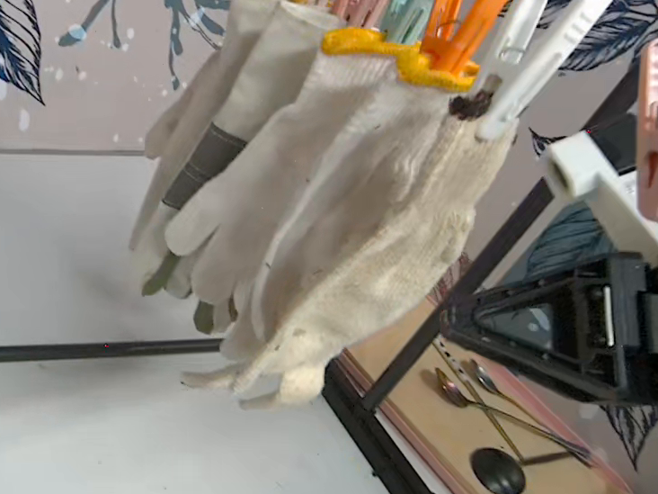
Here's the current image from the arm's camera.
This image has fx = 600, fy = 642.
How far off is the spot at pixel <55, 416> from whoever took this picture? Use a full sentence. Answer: In this image, the depth of the spot at pixel <55, 416> is roughly 18.3 inches.
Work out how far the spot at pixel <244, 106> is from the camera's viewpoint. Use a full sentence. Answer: The z-distance from the camera to the spot at pixel <244, 106> is 14.0 inches.
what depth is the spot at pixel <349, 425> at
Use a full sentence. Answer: The range from the camera to the spot at pixel <349, 425> is 26.6 inches.
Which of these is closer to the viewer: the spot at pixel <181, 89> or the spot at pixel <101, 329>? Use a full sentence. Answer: Of the spot at pixel <181, 89> and the spot at pixel <101, 329>, the lower depth value goes to the spot at pixel <101, 329>.
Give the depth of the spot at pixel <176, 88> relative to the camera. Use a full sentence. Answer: The camera is separated from the spot at pixel <176, 88> by 36.7 inches.
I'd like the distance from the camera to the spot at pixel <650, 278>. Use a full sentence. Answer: In camera coordinates, the spot at pixel <650, 278> has a depth of 14.8 inches.
